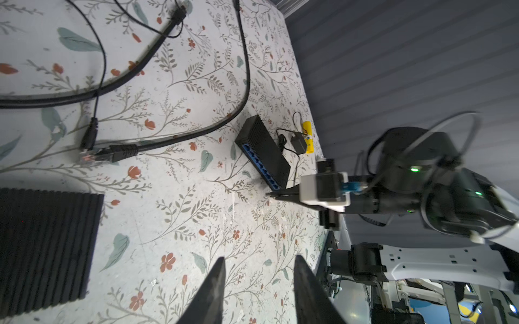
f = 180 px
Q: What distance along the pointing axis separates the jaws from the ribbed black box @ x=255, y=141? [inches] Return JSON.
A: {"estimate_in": 9.4}
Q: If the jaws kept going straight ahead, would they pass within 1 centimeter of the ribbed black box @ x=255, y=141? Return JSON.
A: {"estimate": false}
